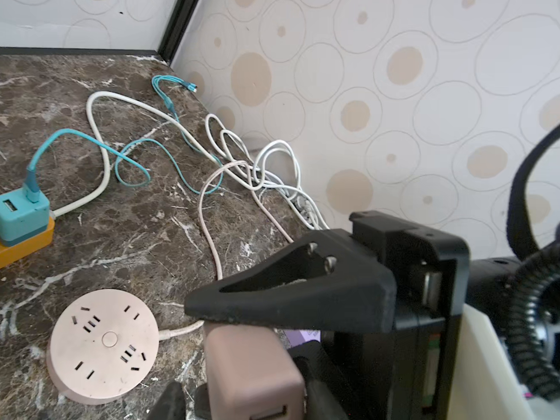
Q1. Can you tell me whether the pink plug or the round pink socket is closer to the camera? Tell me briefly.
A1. The pink plug is closest.

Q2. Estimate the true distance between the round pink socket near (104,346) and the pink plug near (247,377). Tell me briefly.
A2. 245mm or so.

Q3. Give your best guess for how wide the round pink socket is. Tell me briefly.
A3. About 99mm.

